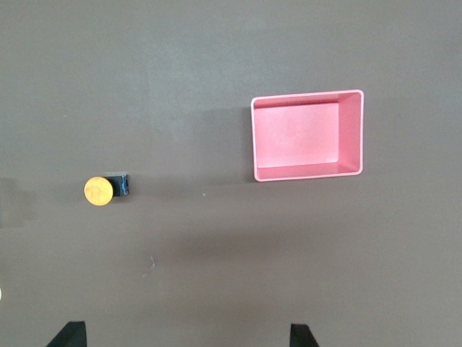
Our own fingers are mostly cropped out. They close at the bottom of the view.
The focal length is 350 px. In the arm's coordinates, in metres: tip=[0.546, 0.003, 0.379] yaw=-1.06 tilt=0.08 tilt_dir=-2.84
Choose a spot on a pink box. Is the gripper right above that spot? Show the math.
Pink box: at (306, 134)
Going straight down, the gripper lands at: (209, 196)
Gap right in the image ≈ 0.147 m
Gap up in the image ≈ 0.094 m
Image right, in the arm's axes = (cos(yaw), sin(yaw)) = (cos(-1.06), sin(-1.06)) = (0.489, -0.872)
Image up, in the arm's axes = (-sin(yaw), cos(yaw)) = (0.872, 0.489)
Move = gap right × image right + gap up × image up = 0.147 × (0.489, -0.872) + 0.094 × (0.872, 0.489) = (0.154, -0.082) m
Goal = tip + move = (0.546, 0.003) + (0.154, -0.082) = (0.700, -0.079) m
Distance to move = √(0.154² + (-0.082)²) = 0.174 m
Lined up (within 0.02 m)? 0.174 ≥ 0.02, so no
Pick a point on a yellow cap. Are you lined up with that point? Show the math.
Yellow cap: at (98, 187)
Going straight down, the gripper lands at: (209, 196)
Gap right in the image ≈ -0.146 m
Gap up in the image ≈ 0.027 m
Image right, in the arm's axes = (cos(yaw), sin(yaw)) = (cos(-1.06), sin(-1.06)) = (0.489, -0.872)
Image up, in the arm's axes = (-sin(yaw), cos(yaw)) = (0.872, 0.489)
Move = gap right × image right + gap up × image up = -0.146 × (0.489, -0.872) + 0.027 × (0.872, 0.489) = (-0.048, 0.141) m
Goal = tip + move = (0.546, 0.003) + (-0.048, 0.141) = (0.498, 0.144) m
Distance to move = √((-0.048)² + 0.141²) = 0.149 m
Lined up (within 0.02 m)? 0.149 ≥ 0.02, so no
